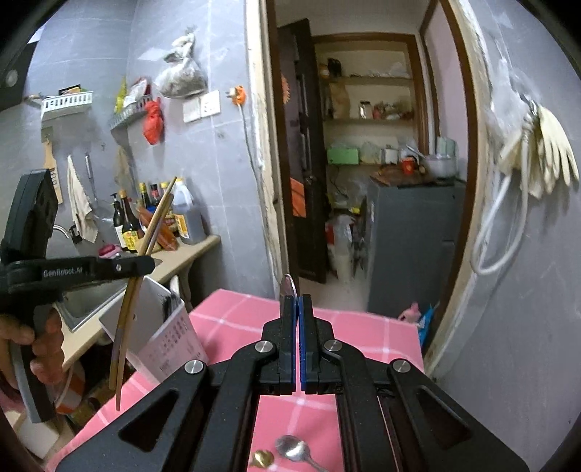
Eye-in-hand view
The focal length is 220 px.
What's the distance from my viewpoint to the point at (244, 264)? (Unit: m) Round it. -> 0.87 metres
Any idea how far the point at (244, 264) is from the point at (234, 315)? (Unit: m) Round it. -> 0.45 metres
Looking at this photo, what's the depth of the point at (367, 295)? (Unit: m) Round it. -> 1.17 metres
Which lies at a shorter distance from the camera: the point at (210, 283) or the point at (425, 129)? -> the point at (210, 283)
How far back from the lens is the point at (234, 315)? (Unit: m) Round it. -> 0.43 metres
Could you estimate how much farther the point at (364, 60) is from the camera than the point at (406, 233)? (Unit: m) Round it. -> 0.39 metres
